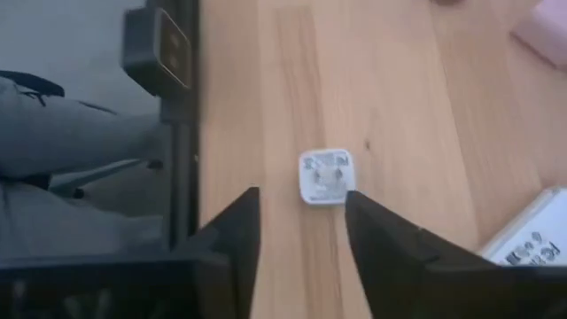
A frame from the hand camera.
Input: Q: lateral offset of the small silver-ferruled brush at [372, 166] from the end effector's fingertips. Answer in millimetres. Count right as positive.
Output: small silver-ferruled brush not found
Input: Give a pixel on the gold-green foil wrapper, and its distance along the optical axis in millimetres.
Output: no gold-green foil wrapper in this image
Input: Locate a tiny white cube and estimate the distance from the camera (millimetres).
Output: [327, 175], 167 mm
